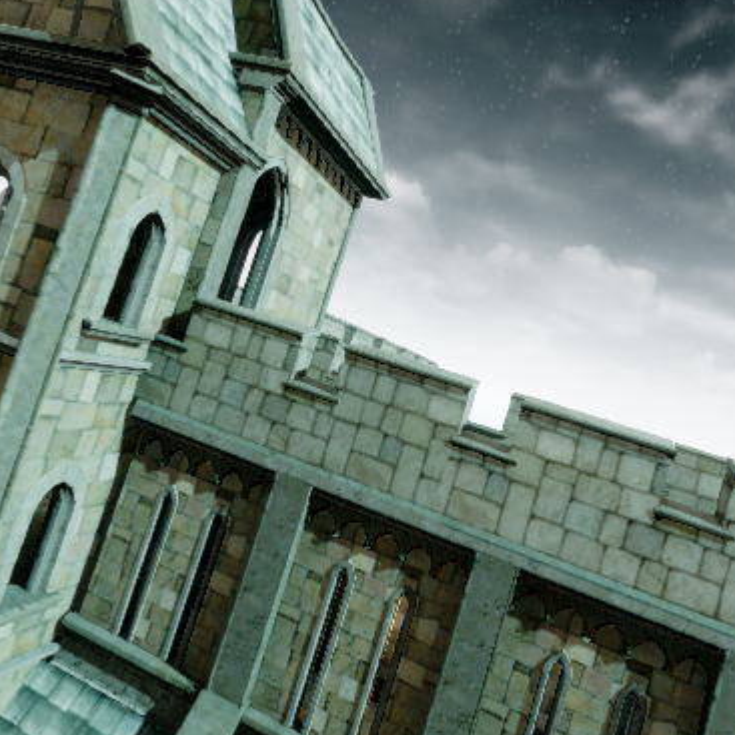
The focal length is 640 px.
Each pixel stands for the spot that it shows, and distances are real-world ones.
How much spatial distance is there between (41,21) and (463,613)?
10.6 m

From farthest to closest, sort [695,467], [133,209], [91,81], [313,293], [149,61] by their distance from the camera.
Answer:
[313,293] > [695,467] > [133,209] > [91,81] > [149,61]

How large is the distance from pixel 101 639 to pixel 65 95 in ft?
27.7

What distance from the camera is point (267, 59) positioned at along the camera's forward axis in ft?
36.0

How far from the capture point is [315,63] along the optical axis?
41.7 feet

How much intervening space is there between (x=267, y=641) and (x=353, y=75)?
13331mm

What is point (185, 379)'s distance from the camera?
10715 mm

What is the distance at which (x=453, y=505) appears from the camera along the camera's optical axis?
9.31 metres

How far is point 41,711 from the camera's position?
34.7 ft

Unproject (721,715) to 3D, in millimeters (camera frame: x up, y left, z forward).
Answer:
(-4212, -4336, 8168)

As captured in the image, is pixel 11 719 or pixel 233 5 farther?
pixel 233 5

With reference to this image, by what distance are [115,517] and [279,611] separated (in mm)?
3276

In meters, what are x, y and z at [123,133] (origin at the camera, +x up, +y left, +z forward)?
(3.28, 3.39, 8.72)

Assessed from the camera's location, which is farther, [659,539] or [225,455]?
[225,455]

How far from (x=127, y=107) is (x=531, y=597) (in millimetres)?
8764

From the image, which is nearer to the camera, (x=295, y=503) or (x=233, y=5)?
(x=295, y=503)

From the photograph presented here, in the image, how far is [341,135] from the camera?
13516 millimetres

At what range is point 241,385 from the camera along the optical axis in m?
10.4

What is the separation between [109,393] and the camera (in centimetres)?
1041

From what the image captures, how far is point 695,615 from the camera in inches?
329

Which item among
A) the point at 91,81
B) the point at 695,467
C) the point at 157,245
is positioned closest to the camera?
the point at 91,81

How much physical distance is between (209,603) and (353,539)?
8.53ft

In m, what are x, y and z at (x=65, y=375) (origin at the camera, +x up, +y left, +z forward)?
(-0.08, 4.36, 9.40)
